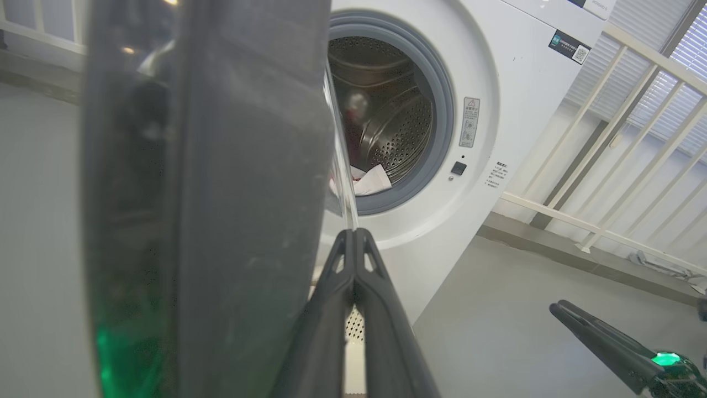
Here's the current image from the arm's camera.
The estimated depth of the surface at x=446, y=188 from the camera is 0.514 m.
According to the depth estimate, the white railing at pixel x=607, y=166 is 1.368 m from the camera.
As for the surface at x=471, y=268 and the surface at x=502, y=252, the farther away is the surface at x=502, y=252.
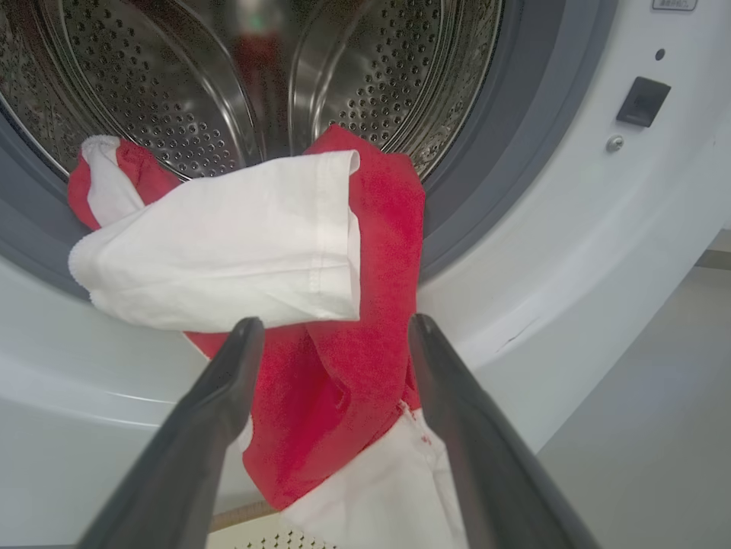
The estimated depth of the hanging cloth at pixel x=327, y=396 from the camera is 0.204 m.
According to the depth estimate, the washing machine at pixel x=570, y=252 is 0.243 m from the camera.
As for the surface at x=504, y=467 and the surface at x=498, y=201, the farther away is the surface at x=498, y=201.
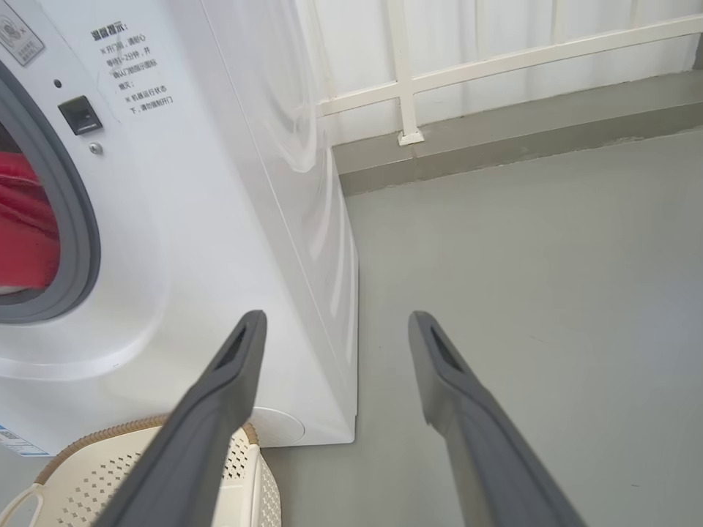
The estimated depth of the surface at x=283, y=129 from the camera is 0.371 m.
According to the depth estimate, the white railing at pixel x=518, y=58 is 1.066 m from the camera.
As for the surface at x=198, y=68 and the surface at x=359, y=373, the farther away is the surface at x=359, y=373.
